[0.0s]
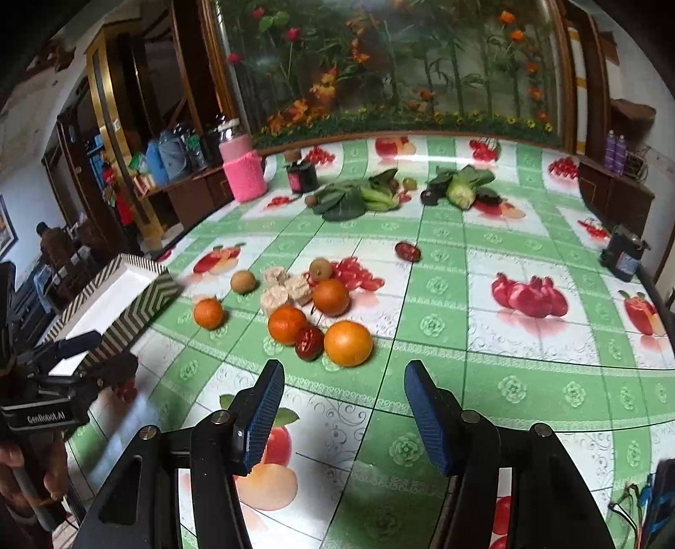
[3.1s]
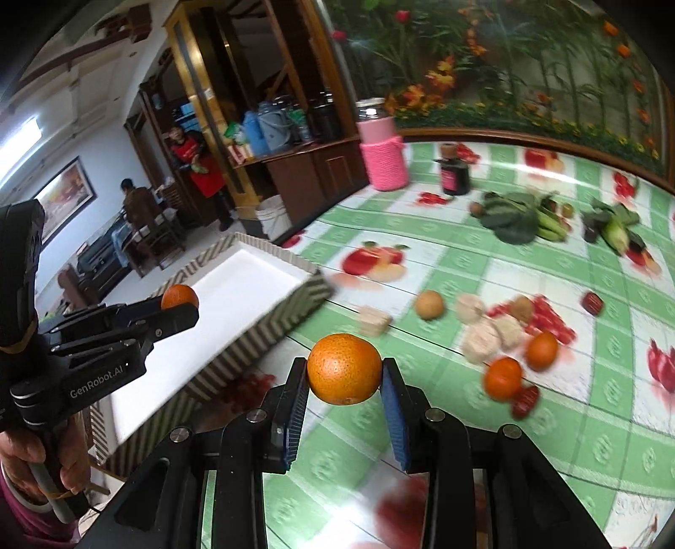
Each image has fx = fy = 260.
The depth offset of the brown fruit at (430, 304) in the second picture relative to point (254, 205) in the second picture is -1.865 metres.
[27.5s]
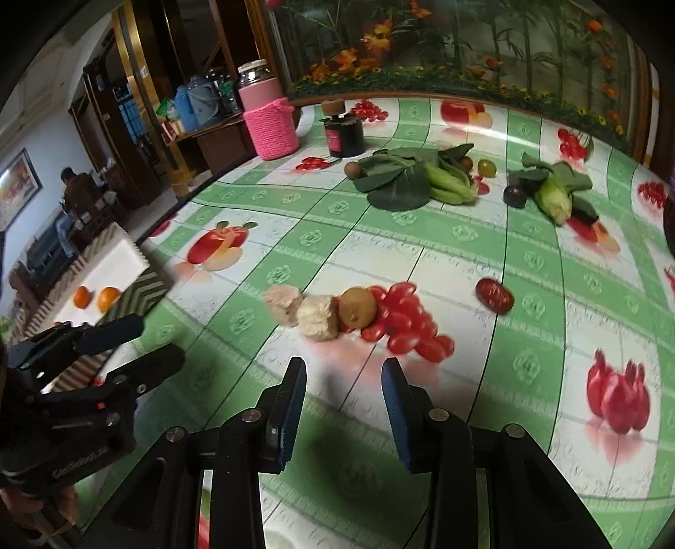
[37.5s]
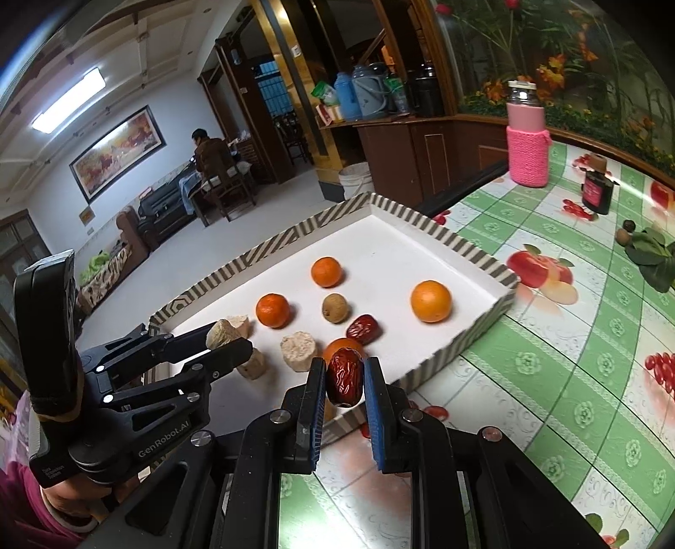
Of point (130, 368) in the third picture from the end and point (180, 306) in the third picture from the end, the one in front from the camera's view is point (130, 368) in the third picture from the end.
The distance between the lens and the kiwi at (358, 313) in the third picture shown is 0.154 metres.
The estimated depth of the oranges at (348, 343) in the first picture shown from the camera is 0.175 metres.
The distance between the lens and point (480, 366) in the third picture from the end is 0.185 metres.
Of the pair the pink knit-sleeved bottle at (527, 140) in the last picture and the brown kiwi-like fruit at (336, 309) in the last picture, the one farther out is the pink knit-sleeved bottle.
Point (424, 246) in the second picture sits 0.315 metres from the camera.
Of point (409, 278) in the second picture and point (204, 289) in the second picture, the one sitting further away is point (204, 289) in the second picture.
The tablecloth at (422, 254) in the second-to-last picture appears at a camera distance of 0.198 metres.
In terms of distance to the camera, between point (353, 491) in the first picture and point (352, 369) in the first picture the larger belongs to point (352, 369) in the first picture.
